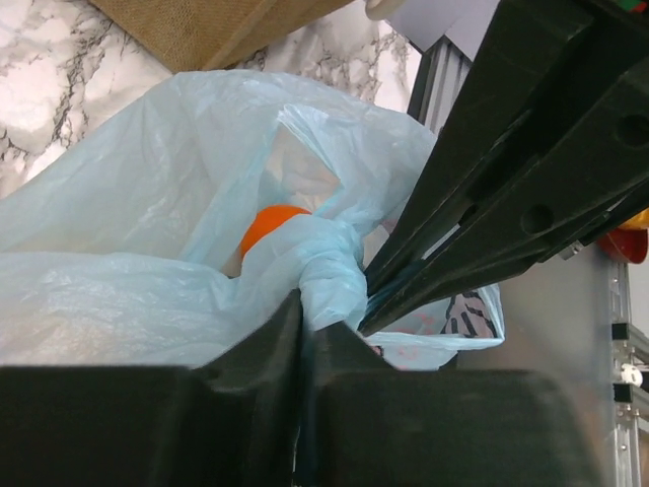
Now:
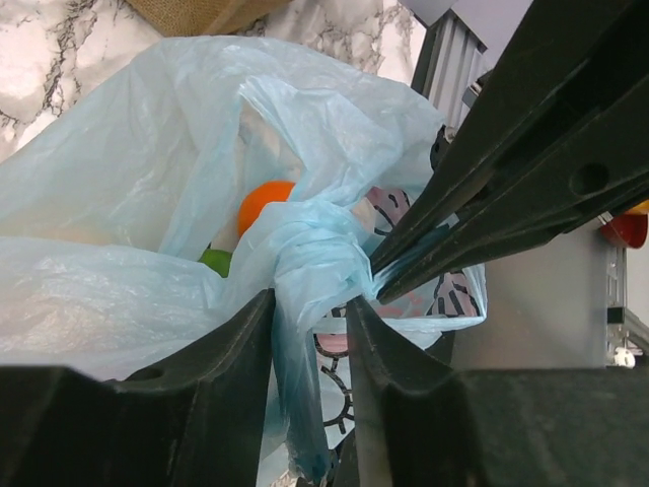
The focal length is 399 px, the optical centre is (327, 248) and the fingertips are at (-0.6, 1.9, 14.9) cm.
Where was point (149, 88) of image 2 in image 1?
[164, 119]
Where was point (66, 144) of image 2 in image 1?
[80, 172]
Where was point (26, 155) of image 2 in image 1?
[40, 184]
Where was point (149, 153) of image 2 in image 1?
[161, 181]
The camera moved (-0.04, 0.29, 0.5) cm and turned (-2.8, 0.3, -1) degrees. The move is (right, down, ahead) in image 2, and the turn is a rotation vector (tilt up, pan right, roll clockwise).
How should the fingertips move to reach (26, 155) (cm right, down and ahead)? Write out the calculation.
In image 1: (40, 184)
Lens distortion: small
With the camera's turn undone = (40, 184) rotated by (2.8, -0.3, 1) degrees = (35, 158)
Parallax in x = 35 − 26 = 9 px, too small to triangulate
Estimated depth ≈ 25.9 cm
Right of the camera ≈ -19.8 cm
Down from the camera ≈ -6.1 cm
Offset = (right, down, depth) − fingertips = (-19.8, -6.1, 25.9) − (-0.6, 1.9, 14.9) = (-19.2, -8.0, 11.0) cm
Between the fingers? no
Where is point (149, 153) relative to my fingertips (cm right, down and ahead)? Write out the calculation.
In image 1: (161, 181)
Lens distortion: small
With the camera's turn undone = (161, 181) rotated by (2.8, -0.3, 1) degrees = (158, 158)
Parallax in x = 158 − 149 = 9 px, too small to triangulate
Estimated depth ≈ 28.9 cm
Right of the camera = (x − centre x) × depth ÷ focal length = (149 − 327) × 28.9 ÷ 399 = -12.9 cm
Down from the camera = (y − centre y) × depth ÷ focal length = (153 − 248) × 28.9 ÷ 399 = -6.9 cm
Offset = (right, down, depth) − fingertips = (-12.9, -6.9, 28.9) − (-0.6, 1.9, 14.9) = (-12.3, -8.8, 14.0) cm
Between the fingers? no
